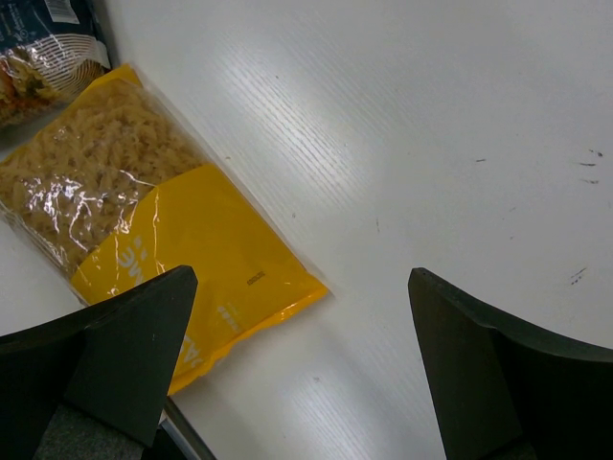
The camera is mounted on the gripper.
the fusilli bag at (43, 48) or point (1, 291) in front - the fusilli bag at (43, 48)
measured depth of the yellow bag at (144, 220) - 11.3 in
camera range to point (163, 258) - 11.0 in
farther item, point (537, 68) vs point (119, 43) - point (119, 43)
